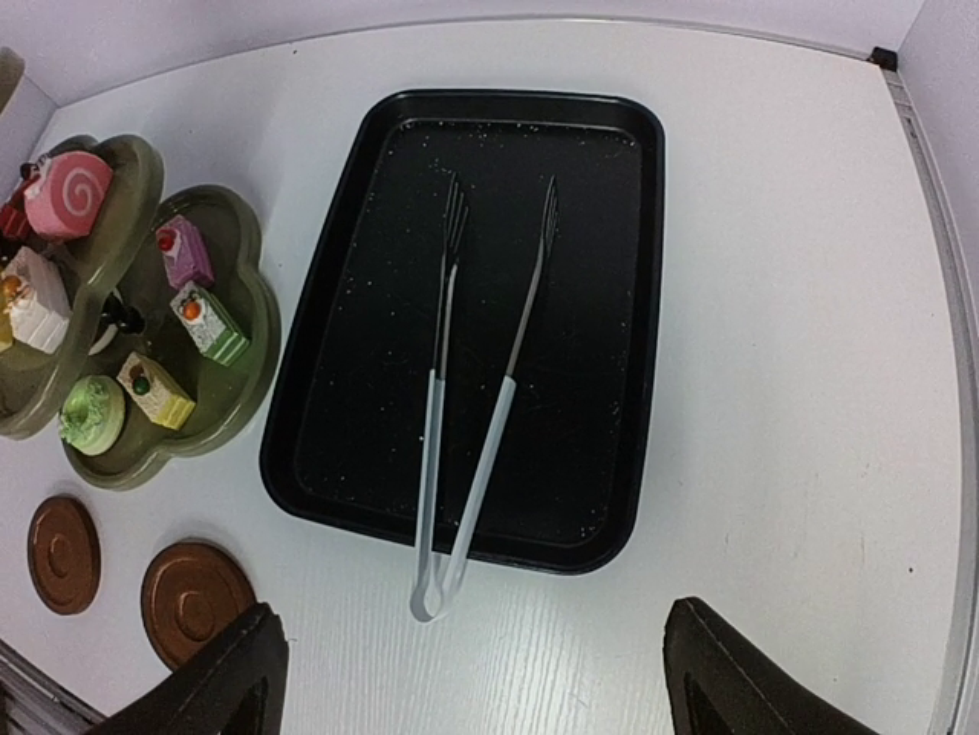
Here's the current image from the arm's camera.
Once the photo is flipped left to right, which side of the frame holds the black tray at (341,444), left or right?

right

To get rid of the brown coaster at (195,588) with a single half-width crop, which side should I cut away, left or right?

left

